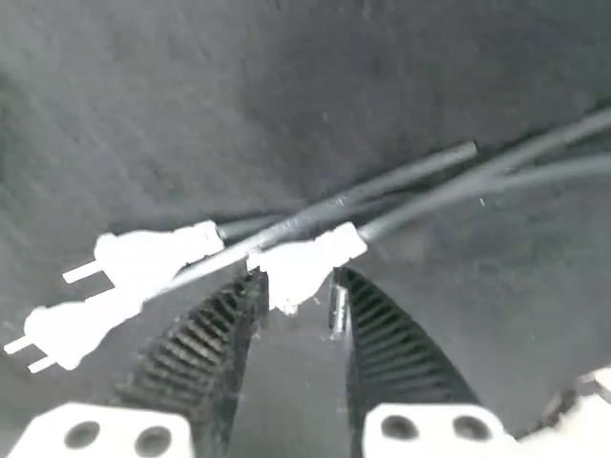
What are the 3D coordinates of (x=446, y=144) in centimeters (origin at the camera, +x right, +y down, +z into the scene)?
(4.6, -2.5, 13.7)

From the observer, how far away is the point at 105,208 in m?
0.147

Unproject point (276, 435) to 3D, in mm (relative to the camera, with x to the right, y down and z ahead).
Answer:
(-12, 110, 225)

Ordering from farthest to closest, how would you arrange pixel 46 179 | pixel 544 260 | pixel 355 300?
1. pixel 544 260
2. pixel 46 179
3. pixel 355 300

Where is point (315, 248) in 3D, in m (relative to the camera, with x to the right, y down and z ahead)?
(0.006, 0.009, 0.155)

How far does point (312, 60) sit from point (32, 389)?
0.628 feet

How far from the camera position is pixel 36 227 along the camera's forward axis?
0.492 ft

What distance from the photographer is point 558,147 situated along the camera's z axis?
0.456ft

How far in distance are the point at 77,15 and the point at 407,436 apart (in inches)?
4.94

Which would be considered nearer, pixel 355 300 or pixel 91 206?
pixel 355 300

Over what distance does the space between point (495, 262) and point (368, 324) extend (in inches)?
3.36

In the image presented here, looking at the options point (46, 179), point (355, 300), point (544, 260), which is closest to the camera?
point (355, 300)

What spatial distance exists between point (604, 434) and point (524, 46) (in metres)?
0.205

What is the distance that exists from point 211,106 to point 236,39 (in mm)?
20

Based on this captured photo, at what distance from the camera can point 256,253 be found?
15.8 cm

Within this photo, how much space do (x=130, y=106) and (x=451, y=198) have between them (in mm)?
107

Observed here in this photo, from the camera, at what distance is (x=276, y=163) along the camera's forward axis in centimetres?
13.9

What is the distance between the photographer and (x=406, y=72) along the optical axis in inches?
4.90

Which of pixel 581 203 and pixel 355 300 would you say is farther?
pixel 581 203

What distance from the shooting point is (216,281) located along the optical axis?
0.544 feet

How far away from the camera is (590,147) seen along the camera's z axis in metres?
0.139

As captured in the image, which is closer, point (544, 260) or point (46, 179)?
point (46, 179)

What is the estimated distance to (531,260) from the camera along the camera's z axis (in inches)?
6.47
